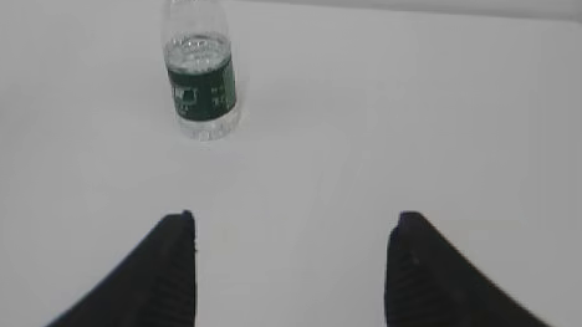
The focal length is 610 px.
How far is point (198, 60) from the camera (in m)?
0.524
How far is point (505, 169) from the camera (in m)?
0.546
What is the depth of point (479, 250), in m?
0.478
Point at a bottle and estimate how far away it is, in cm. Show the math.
Position in the image: (197, 46)
Edge pixels: (163, 49), (230, 42)
Size in the image = sqrt((230 - 163)**2 + (49 - 42)**2) = 67 px
Physical size ~ 5.8 cm
Depth = focal length * physical size / size in the image = 610 * 5.8 / 67 = 52.8 cm
